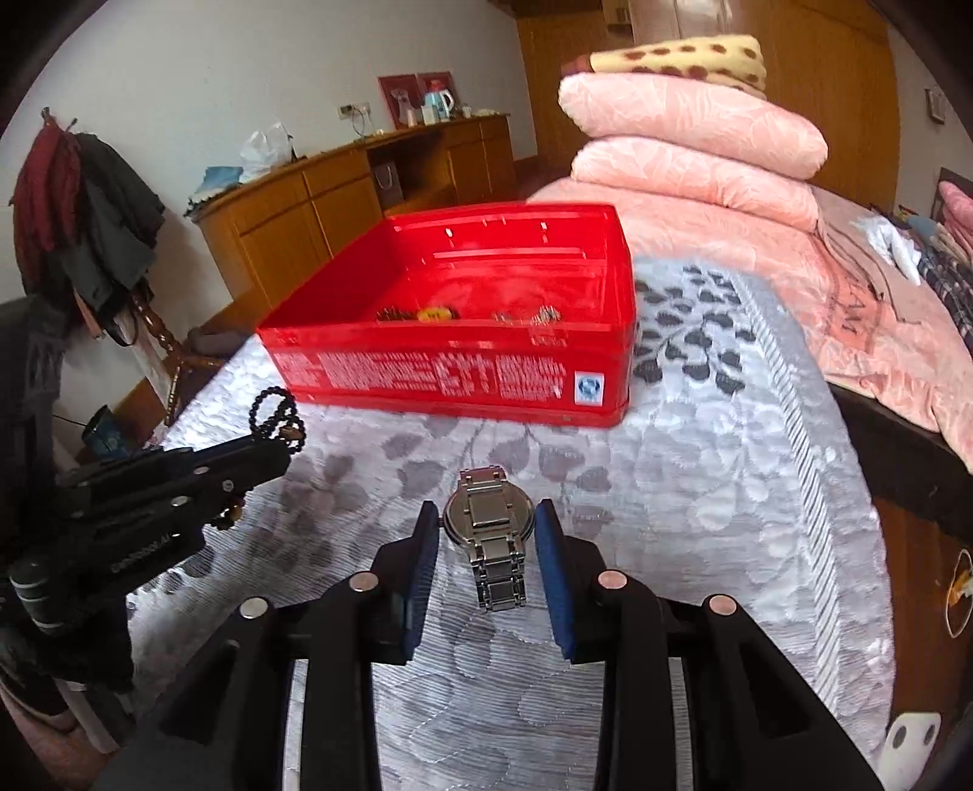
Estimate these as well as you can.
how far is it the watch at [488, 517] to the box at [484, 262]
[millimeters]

Straight line: 332 mm.

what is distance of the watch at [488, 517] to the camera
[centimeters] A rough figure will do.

Depth: 11 cm.

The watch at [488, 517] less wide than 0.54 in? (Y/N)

N

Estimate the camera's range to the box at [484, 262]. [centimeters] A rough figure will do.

Around 38 cm.

